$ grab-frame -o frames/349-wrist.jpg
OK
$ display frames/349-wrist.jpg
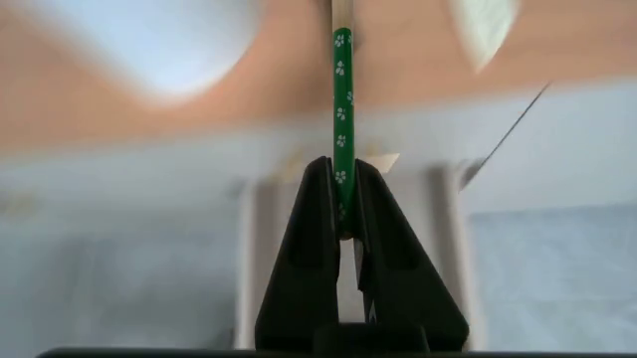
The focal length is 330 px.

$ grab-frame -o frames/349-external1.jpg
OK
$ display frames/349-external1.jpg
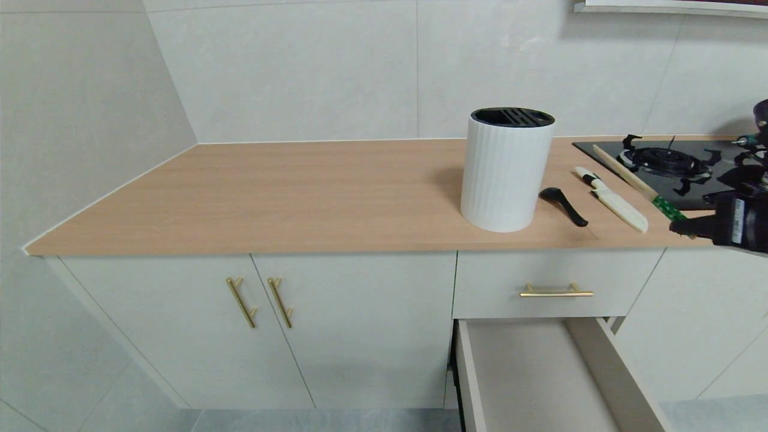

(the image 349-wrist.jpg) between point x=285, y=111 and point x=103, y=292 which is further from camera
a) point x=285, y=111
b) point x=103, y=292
b) point x=103, y=292
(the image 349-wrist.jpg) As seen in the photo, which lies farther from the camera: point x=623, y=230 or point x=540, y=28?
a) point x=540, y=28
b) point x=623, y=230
b) point x=623, y=230
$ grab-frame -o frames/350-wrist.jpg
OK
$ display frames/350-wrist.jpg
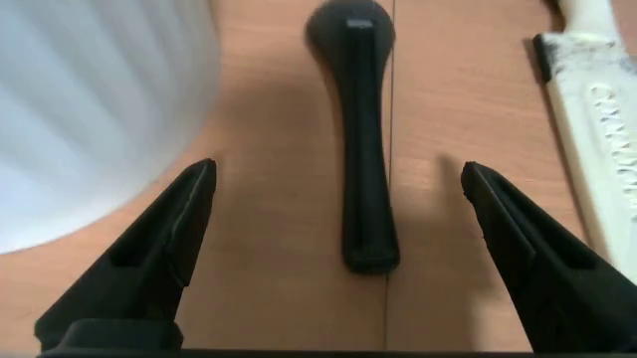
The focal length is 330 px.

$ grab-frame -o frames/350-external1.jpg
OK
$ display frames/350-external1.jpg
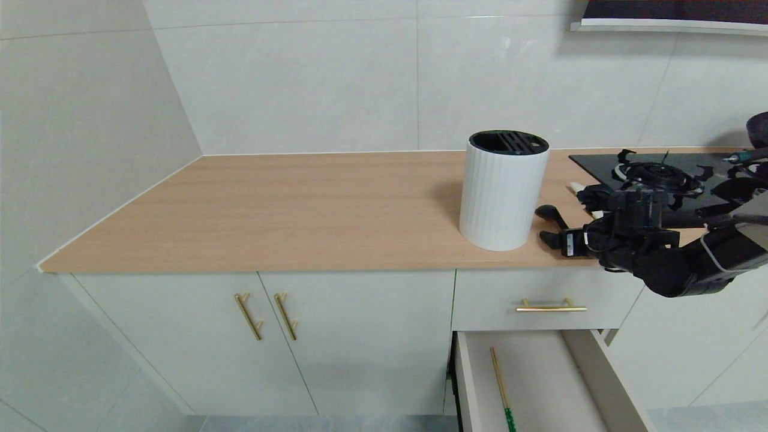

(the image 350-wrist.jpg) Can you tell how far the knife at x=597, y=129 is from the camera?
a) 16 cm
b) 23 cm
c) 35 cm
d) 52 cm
a) 16 cm
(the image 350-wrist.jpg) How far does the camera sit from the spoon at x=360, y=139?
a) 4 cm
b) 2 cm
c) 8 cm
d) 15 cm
d) 15 cm
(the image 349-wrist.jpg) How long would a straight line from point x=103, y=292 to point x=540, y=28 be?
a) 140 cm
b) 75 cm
a) 140 cm
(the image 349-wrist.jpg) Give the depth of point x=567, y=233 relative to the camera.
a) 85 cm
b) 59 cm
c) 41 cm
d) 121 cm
a) 85 cm
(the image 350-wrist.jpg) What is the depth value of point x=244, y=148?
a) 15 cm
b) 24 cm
a) 15 cm
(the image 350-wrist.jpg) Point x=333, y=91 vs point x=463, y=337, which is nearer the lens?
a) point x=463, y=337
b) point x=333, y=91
a) point x=463, y=337
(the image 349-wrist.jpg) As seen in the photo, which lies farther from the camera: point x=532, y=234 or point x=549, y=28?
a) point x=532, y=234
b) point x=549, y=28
a) point x=532, y=234
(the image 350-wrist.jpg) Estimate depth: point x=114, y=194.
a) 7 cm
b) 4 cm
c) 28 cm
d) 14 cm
d) 14 cm
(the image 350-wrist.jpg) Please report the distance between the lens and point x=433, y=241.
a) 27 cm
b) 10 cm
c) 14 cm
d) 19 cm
c) 14 cm
